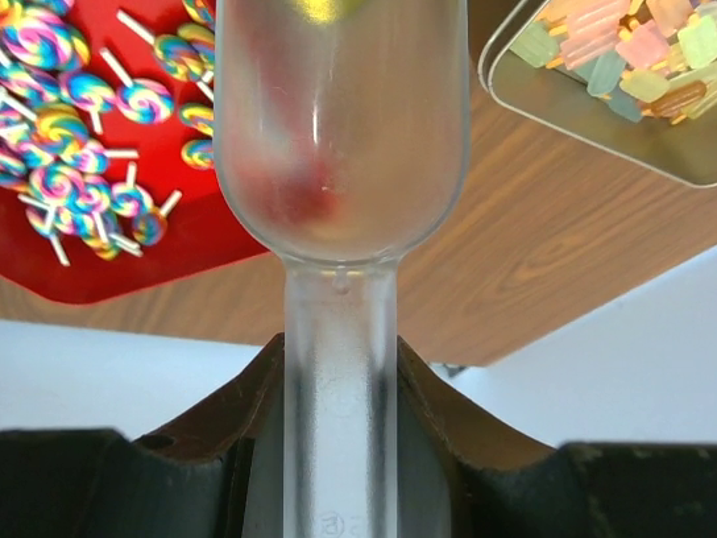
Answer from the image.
### how far away is pixel (239, 513) from the camera in this shot
About 0.063 m.

### Given pixel (589, 133) and pixel (324, 255), return the one closer to the camera.
Pretty sure it's pixel (324, 255).

### Tell me the distance between pixel (239, 513) and pixel (0, 369).
Just about 0.502 m.

### What depth does the camera see pixel (692, 388) at?
That's 0.482 m.

### How far does pixel (324, 255) sit from pixel (417, 166)?
Roughly 0.026 m in a straight line.

